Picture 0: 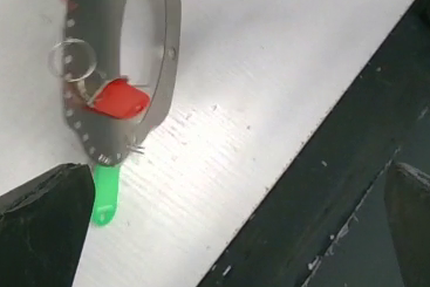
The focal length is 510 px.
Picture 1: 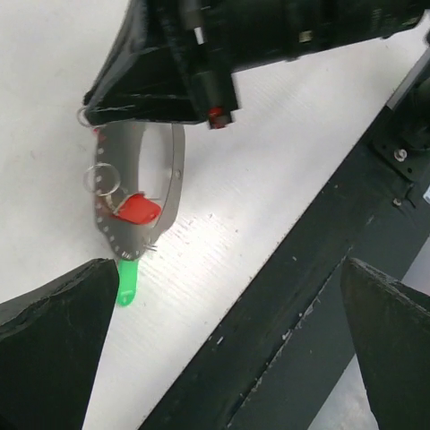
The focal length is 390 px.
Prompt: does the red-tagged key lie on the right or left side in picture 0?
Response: Left

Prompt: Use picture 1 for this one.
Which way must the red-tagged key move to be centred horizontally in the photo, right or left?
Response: Right

